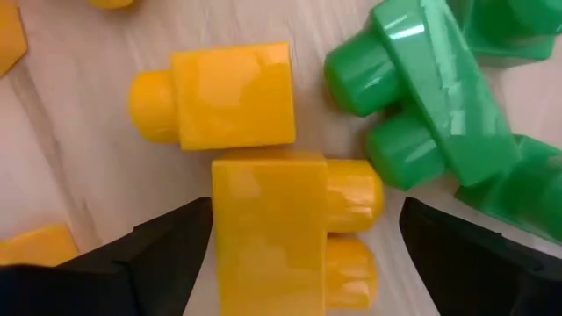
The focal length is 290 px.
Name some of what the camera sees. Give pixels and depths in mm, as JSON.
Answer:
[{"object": "green brick", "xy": [421, 97], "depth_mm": 87}, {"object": "yellow two-stud brick", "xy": [290, 232], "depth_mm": 98}]

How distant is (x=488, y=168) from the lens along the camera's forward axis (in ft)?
0.31

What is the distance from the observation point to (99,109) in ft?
0.41

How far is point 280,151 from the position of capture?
111mm

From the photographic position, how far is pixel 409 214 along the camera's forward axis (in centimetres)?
10.0

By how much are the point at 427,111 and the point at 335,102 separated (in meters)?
0.04

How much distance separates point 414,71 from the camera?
0.09 meters

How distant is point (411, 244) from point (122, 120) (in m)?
0.13

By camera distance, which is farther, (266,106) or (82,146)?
(82,146)

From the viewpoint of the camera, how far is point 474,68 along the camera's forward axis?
0.09 meters

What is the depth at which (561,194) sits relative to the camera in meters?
0.09

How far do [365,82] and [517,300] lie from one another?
0.223 ft

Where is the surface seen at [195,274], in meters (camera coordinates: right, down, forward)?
(-0.027, 0.037, 0.091)

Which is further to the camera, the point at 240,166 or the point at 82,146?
the point at 82,146

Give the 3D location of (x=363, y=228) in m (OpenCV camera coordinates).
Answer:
(0.031, 0.026, 0.105)

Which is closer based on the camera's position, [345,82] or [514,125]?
[345,82]

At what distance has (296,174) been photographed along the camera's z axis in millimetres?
94

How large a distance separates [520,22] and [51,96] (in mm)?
176
